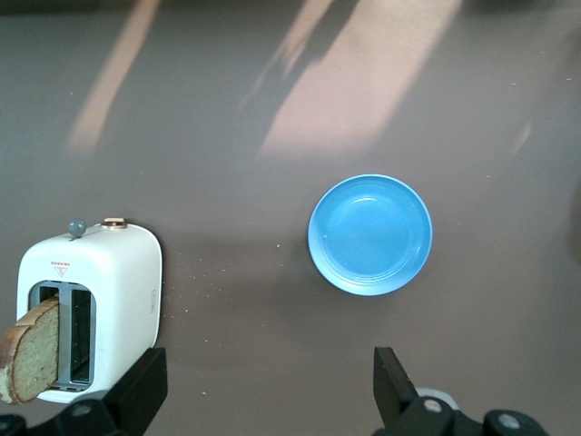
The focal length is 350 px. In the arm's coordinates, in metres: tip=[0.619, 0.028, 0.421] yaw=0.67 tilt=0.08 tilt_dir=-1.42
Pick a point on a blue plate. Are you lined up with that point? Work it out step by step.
Blue plate: at (369, 226)
Spot straight below the gripper: (297, 218)
Gap right in the image ≈ 0.120 m
Gap up in the image ≈ -0.015 m
Image right, in the arm's axes = (cos(yaw), sin(yaw)) = (cos(0.67), sin(0.67)) = (0.784, 0.621)
Image up, in the arm's axes = (-sin(yaw), cos(yaw)) = (-0.621, 0.784)
Move = gap right × image right + gap up × image up = 0.120 × (0.784, 0.621) + (-0.015) × (-0.621, 0.784) = (0.103, 0.063) m
Target = tip + move = (0.619, 0.028) + (0.103, 0.063) = (0.722, 0.091) m
Length of the move = √(0.103² + 0.063²) = 0.121 m
Lined up (within 0.02 m)? 0.121 ≥ 0.02, so no
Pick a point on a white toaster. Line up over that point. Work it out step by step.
White toaster: at (103, 272)
Spot straight below the gripper: (297, 218)
Gap right in the image ≈ -0.241 m
Gap up in the image ≈ -0.040 m
Image right, in the arm's axes = (cos(yaw), sin(yaw)) = (cos(0.67), sin(0.67)) = (0.784, 0.621)
Image up, in the arm's axes = (-sin(yaw), cos(yaw)) = (-0.621, 0.784)
Move = gap right × image right + gap up × image up = -0.241 × (0.784, 0.621) + (-0.040) × (-0.621, 0.784) = (-0.164, -0.181) m
Target = tip + move = (0.619, 0.028) + (-0.164, -0.181) = (0.455, -0.153) m
Length of the move = √((-0.164)² + (-0.181)²) = 0.244 m
Lined up before the move (within 0.02 m)? 0.244 ≥ 0.02, so no
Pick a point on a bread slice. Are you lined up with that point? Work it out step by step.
Bread slice: at (29, 345)
Spot straight below the gripper: (297, 218)
Gap right in the image ≈ -0.309 m
Gap up in the image ≈ -0.111 m
Image right, in the arm's axes = (cos(yaw), sin(yaw)) = (cos(0.67), sin(0.67)) = (0.784, 0.621)
Image up, in the arm's axes = (-sin(yaw), cos(yaw)) = (-0.621, 0.784)
Move = gap right × image right + gap up × image up = -0.309 × (0.784, 0.621) + (-0.111) × (-0.621, 0.784) = (-0.173, -0.279) m
Target = tip + move = (0.619, 0.028) + (-0.173, -0.279) = (0.446, -0.251) m
Length of the move = √((-0.173)² + (-0.279)²) = 0.328 m
Lined up (within 0.02 m)? 0.328 ≥ 0.02, so no
